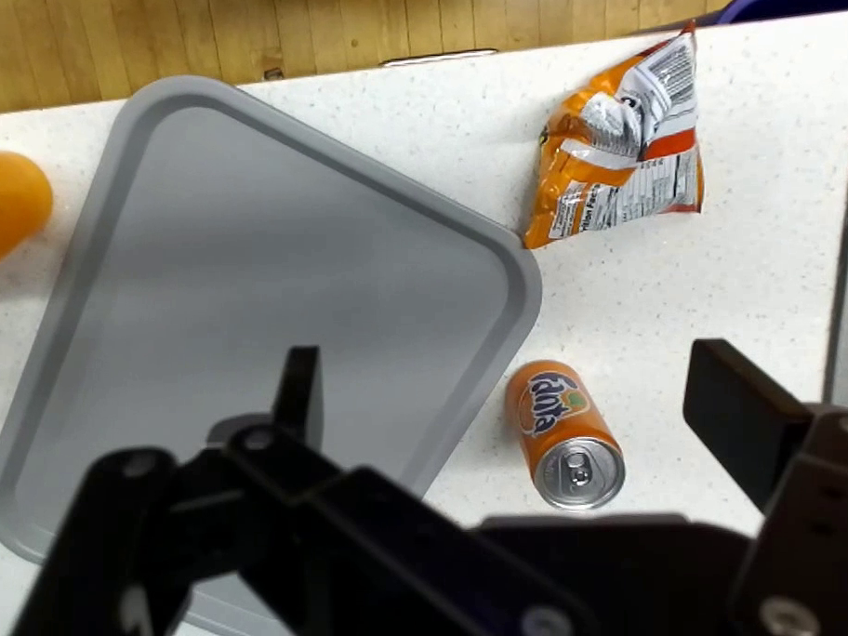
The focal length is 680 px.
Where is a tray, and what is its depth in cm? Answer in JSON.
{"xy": [222, 292], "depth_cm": 47.9}
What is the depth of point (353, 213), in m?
0.458
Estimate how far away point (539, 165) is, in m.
0.446
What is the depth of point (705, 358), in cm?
15.4
